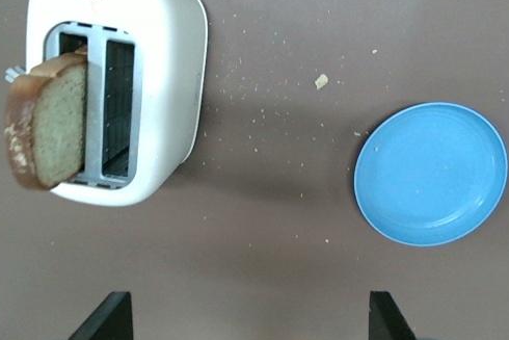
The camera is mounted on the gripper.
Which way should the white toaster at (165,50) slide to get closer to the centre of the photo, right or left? right
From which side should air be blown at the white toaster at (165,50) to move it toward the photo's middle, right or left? left
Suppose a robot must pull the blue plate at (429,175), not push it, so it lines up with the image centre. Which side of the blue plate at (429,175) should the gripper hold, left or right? left
